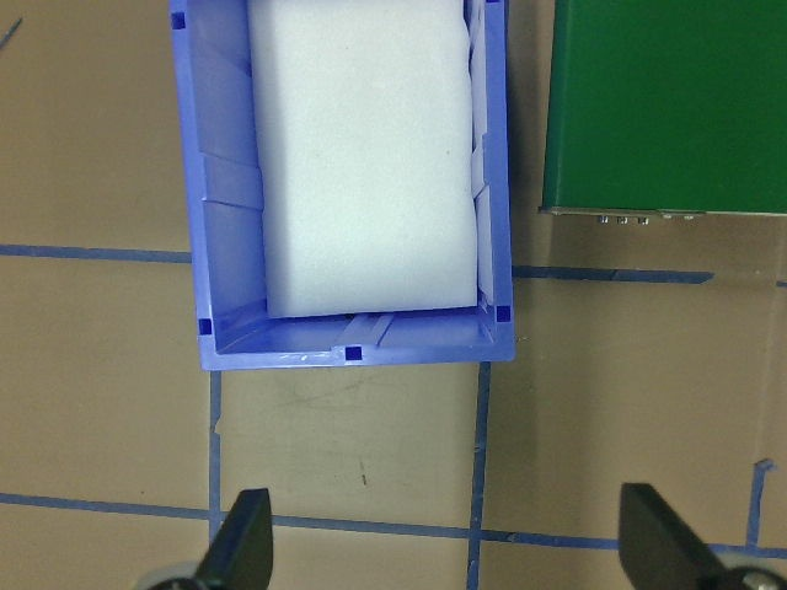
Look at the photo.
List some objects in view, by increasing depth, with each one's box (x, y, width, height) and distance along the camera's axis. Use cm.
1. blue plastic bin: [170, 0, 344, 370], 38.9 cm
2. white foam block: [248, 0, 229, 317], 44.7 cm

